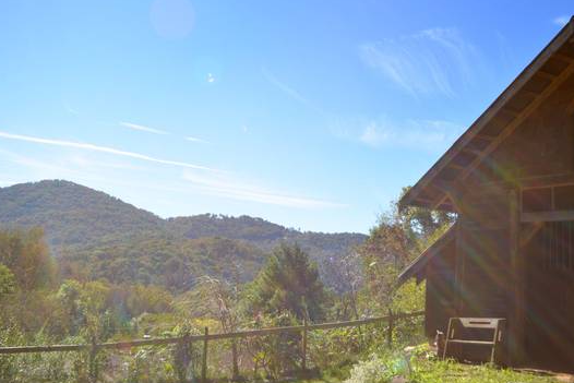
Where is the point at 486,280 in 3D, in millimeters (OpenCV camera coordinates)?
(4565, 2053, 11290)

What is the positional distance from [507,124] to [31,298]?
3558 cm

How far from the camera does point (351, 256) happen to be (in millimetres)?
36790

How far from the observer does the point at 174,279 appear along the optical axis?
76.5 metres

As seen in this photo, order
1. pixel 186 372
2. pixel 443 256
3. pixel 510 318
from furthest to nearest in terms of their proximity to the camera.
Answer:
pixel 186 372
pixel 443 256
pixel 510 318

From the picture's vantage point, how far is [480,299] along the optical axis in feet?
36.7

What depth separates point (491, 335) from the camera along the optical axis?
11138mm

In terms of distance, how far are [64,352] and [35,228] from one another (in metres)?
42.0

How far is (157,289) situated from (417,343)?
52.4 m

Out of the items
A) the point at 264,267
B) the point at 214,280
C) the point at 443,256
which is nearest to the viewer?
the point at 443,256

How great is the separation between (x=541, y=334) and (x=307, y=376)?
26.2 ft

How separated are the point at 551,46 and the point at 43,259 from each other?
50257 mm

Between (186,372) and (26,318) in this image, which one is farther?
(26,318)

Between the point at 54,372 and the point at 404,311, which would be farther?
the point at 404,311

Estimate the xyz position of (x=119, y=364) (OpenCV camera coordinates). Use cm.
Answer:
(-569, 590, 1676)

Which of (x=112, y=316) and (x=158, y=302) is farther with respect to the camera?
(x=158, y=302)

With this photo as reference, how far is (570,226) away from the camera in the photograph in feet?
34.6

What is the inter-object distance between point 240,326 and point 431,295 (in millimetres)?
8819

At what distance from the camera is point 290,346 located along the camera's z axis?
17612mm

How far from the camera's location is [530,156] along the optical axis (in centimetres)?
1008

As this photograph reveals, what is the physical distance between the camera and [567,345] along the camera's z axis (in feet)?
34.4

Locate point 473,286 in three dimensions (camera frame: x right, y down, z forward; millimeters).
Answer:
(4262, 2176, 11282)

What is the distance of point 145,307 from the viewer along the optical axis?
5666 centimetres
